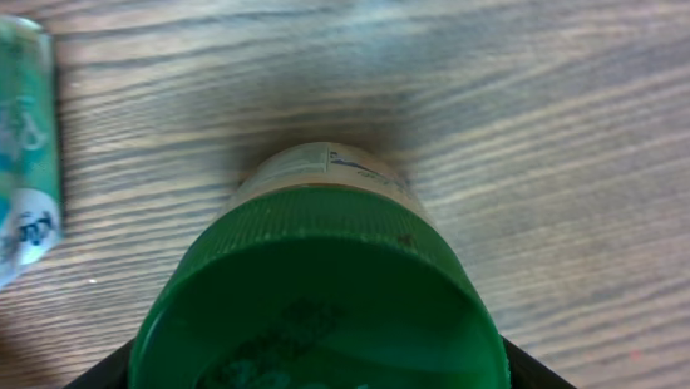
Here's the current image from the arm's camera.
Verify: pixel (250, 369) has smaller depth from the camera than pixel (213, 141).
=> Yes.
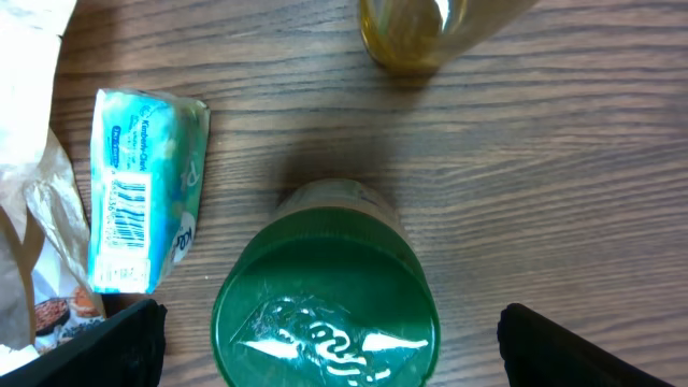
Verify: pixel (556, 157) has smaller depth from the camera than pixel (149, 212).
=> No.
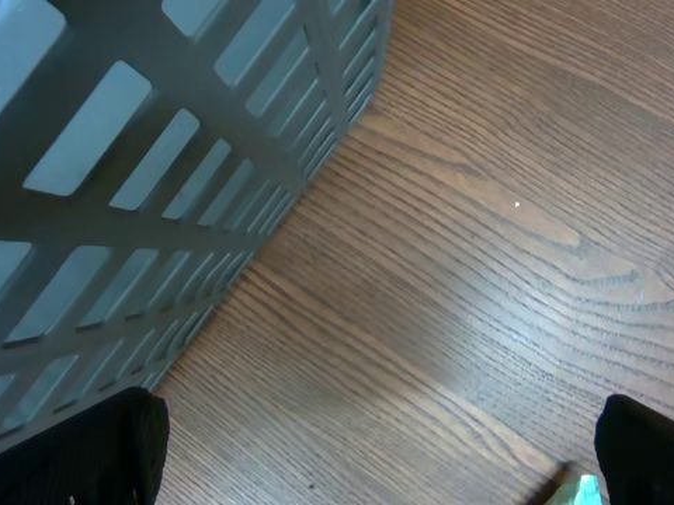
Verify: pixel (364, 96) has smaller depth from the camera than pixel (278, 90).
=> No.
